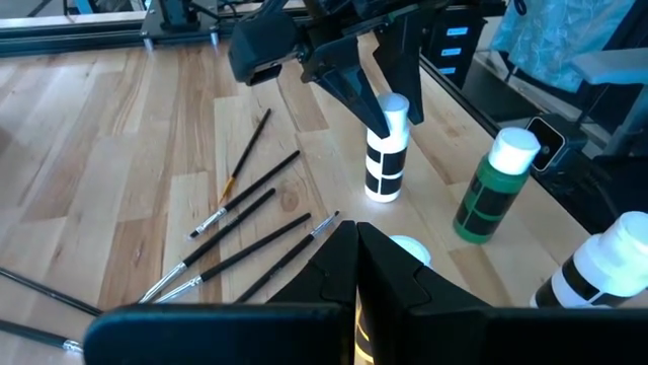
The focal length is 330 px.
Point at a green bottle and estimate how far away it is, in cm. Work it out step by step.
Pixel: (500, 177)
Edges: (475, 172), (515, 196)
Size in the image = sqrt((515 - 475)^2 + (196 - 172)^2) = 47 px
Physical size ≈ 3.3 cm
Distance = focal length * physical size / size in the image = 330 * 3.3 / 47 = 23.2 cm
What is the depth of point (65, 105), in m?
0.42
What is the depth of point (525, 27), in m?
2.00
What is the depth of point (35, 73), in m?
0.48
